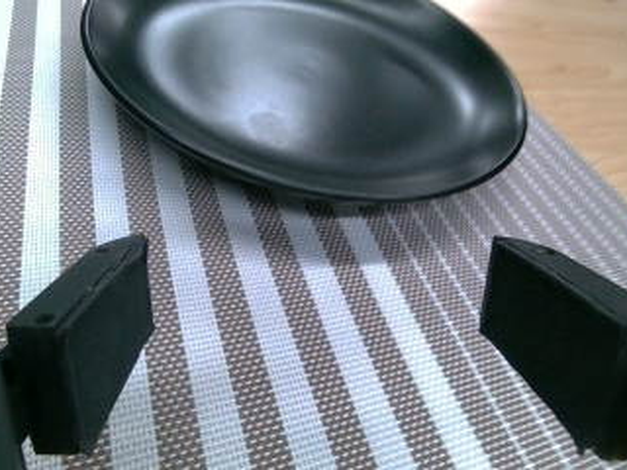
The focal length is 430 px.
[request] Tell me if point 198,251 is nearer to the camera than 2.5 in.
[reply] no
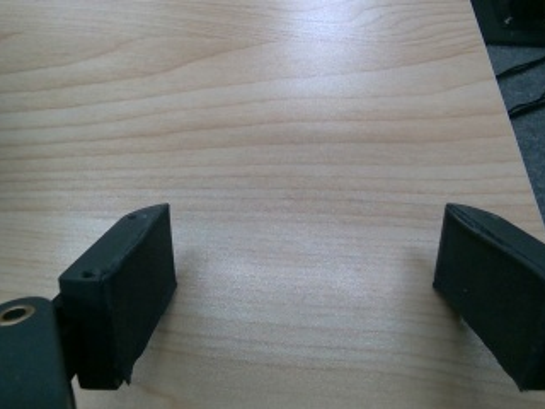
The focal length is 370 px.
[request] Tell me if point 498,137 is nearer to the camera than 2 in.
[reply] no
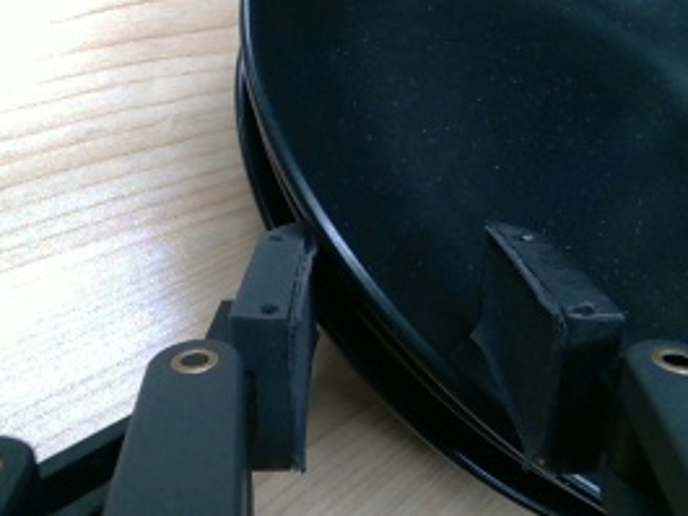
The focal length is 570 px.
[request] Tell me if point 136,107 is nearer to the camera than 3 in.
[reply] no
